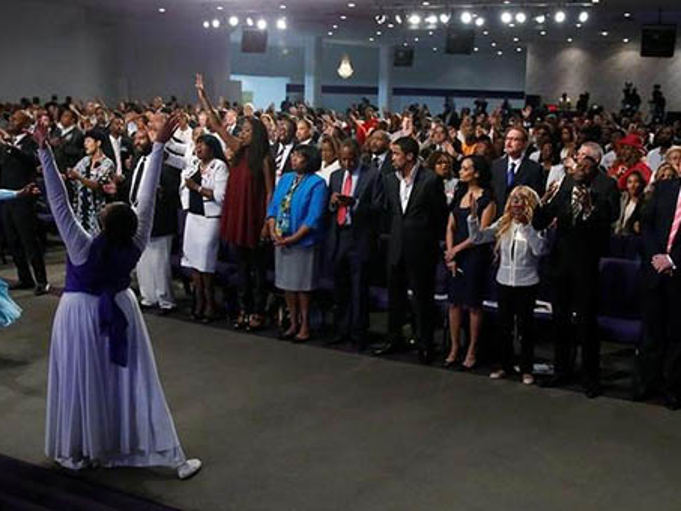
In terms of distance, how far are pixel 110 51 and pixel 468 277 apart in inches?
812

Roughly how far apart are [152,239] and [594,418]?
13.8 ft

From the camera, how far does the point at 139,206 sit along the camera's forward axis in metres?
4.38

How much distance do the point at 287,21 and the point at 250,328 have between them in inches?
730

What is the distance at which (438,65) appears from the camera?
136ft

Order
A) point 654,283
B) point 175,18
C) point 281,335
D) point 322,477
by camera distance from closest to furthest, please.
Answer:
1. point 322,477
2. point 654,283
3. point 281,335
4. point 175,18

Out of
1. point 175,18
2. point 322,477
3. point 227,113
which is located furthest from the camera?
point 175,18

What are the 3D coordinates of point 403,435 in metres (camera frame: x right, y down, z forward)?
(0.38, 1.09, 5.13)

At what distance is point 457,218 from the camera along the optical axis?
20.9 ft

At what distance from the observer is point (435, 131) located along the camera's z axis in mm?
10058

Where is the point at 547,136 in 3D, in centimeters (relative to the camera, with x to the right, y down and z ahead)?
(229, -132, 940)

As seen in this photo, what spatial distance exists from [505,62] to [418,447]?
3743 centimetres

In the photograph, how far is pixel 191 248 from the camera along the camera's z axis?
7.53 metres

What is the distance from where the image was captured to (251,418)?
5.35 metres

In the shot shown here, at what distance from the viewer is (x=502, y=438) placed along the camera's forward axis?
5119 millimetres

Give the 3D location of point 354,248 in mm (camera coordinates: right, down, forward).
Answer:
(108, -54, 6802)

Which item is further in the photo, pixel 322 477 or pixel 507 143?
pixel 507 143

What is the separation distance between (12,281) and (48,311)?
1420 millimetres

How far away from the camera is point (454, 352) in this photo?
6503 mm

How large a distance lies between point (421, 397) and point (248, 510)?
199cm

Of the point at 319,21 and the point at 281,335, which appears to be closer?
the point at 281,335

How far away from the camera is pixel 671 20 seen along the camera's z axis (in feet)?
70.3
